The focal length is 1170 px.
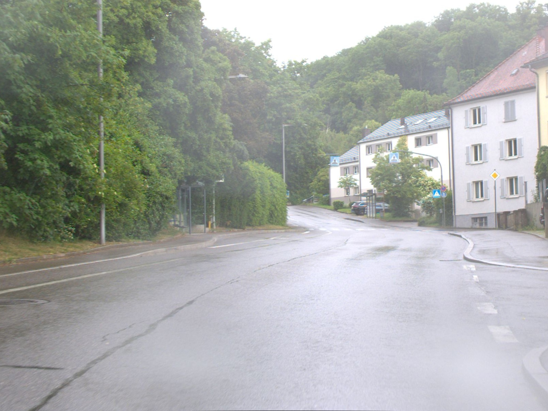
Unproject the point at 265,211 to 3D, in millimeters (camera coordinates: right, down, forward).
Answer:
(-535, 375, 75093)

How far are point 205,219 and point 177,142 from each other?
2005 centimetres

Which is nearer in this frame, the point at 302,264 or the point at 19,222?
the point at 302,264

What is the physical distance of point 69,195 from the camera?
2914 cm

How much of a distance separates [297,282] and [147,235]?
16.8 m

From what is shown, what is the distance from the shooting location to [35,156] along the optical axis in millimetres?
27211

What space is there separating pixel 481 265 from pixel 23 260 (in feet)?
32.4

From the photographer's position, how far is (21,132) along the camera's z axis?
27.5m

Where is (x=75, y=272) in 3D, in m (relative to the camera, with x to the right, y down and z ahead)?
(-3.79, 1.26, 22.45)

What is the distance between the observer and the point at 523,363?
1029 cm

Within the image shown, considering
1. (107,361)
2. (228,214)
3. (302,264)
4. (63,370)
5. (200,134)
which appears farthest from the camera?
(228,214)

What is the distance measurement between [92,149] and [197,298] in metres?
12.6

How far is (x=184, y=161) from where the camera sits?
38848 millimetres

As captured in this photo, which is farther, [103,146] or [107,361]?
[103,146]

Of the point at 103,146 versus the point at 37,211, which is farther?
the point at 103,146

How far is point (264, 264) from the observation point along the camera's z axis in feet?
81.5

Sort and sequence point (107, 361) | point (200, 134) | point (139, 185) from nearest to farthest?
1. point (107, 361)
2. point (139, 185)
3. point (200, 134)

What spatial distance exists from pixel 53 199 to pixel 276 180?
5044 cm

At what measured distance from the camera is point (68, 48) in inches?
1064

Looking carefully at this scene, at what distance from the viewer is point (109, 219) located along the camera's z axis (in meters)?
32.1

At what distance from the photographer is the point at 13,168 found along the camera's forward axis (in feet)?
93.0

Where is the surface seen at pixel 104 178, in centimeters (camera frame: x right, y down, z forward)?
(-466, -75, 3224)

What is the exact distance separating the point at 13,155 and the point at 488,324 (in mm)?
15039
